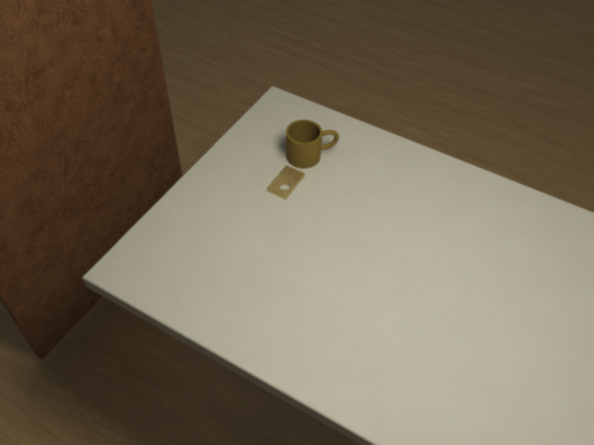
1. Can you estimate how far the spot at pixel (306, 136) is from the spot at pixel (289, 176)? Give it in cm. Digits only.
10.3
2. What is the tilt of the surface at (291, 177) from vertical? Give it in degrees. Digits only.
89
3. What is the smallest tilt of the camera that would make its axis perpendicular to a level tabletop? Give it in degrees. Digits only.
40
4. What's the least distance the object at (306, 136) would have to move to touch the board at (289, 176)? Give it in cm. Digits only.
1.2
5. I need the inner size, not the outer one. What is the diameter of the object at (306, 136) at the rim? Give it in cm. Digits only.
6.2
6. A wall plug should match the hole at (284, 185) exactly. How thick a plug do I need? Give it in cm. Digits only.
2.1
